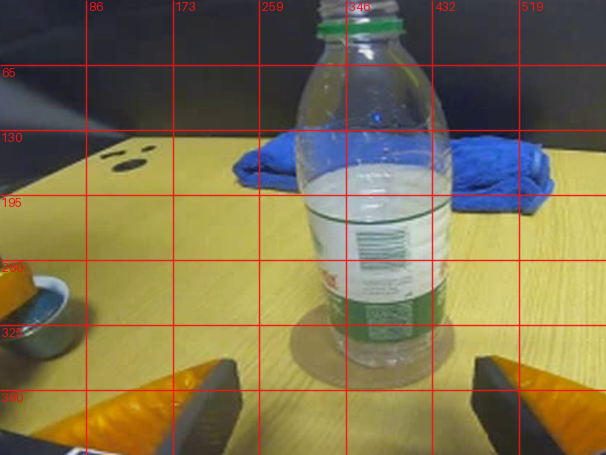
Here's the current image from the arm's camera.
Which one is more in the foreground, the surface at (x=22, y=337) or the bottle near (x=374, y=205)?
bottle near (x=374, y=205)

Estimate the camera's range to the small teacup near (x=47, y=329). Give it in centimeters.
28.4

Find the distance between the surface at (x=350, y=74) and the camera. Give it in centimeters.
17.0

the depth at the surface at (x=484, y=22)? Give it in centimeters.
43.1

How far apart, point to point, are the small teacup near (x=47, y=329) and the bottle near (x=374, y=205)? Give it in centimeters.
24.9

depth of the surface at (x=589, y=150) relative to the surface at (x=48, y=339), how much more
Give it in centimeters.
20.6

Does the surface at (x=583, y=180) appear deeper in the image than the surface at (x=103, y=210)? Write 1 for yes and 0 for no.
0

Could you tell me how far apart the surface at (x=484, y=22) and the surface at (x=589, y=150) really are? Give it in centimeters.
22.9

